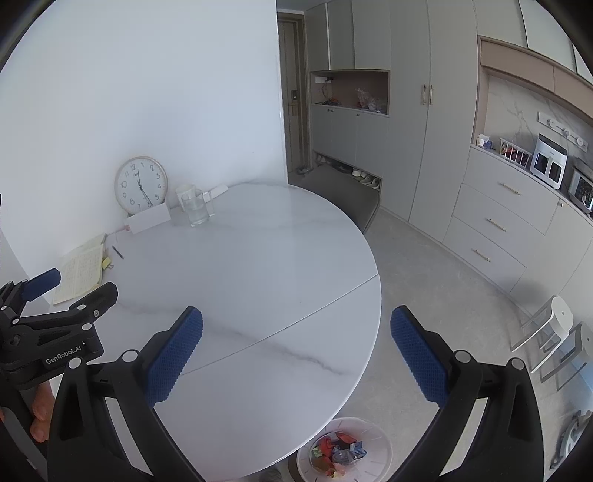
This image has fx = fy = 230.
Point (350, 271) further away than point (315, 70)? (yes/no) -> no
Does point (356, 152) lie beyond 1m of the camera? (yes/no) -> yes
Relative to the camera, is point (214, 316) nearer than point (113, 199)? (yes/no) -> yes
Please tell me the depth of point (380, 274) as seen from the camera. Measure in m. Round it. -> 1.50m
